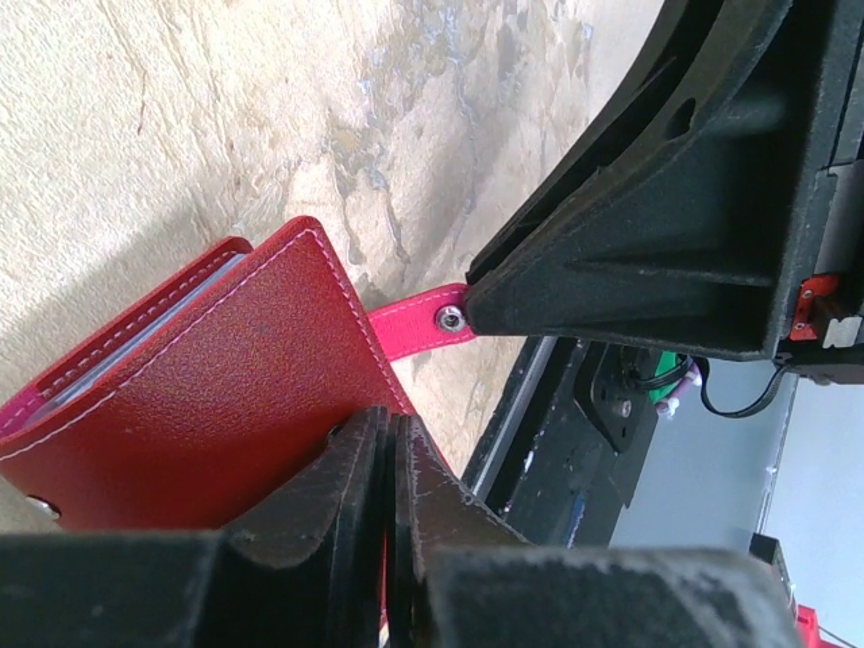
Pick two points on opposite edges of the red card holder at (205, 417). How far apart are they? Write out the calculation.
Real size ≈ 7.7 cm
Edge pixels: (31, 497), (358, 302)
Size in the image = √((358 - 31)² + (497 - 302)²) = 381 px
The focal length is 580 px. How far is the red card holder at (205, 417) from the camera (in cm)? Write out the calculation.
Depth = focal length × real size / size in the image = 580 × 7.7 / 381 = 11.7 cm
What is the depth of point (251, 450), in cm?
12.6
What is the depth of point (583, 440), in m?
0.305
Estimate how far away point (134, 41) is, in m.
0.126
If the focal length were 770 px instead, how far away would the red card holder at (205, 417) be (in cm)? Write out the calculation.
Depth = focal length × real size / size in the image = 770 × 7.7 / 381 = 15.6 cm
